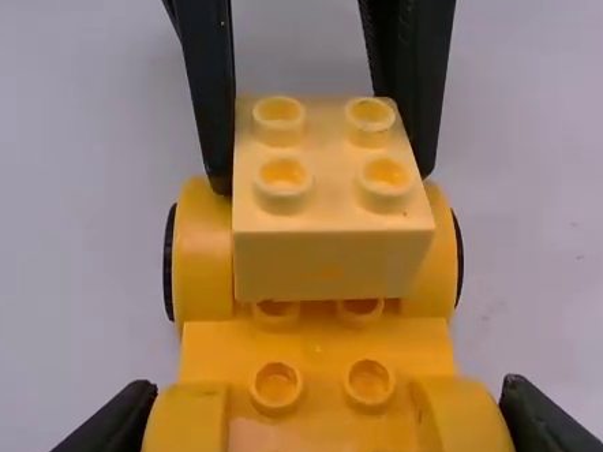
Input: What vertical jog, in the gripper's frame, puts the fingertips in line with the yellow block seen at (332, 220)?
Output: 35 mm up
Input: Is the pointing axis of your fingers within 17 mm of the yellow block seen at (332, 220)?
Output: no
